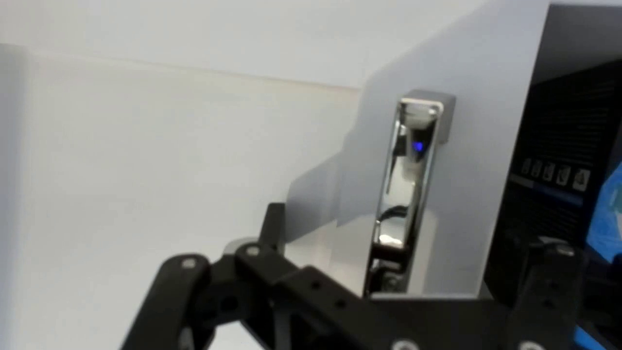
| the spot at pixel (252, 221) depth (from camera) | 17 cm. |
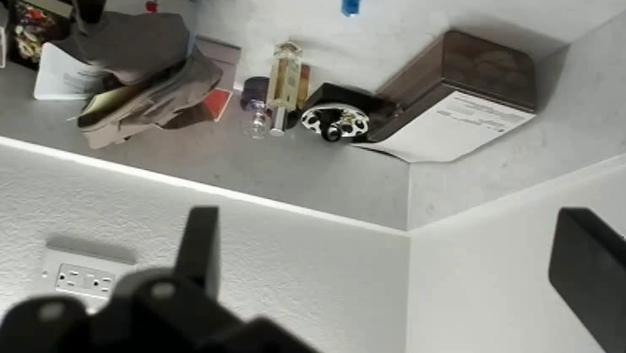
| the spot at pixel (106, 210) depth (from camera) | 79 cm. |
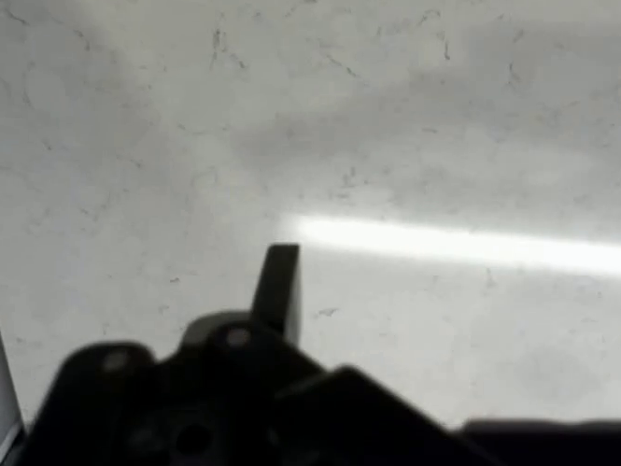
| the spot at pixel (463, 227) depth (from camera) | 36 cm. |
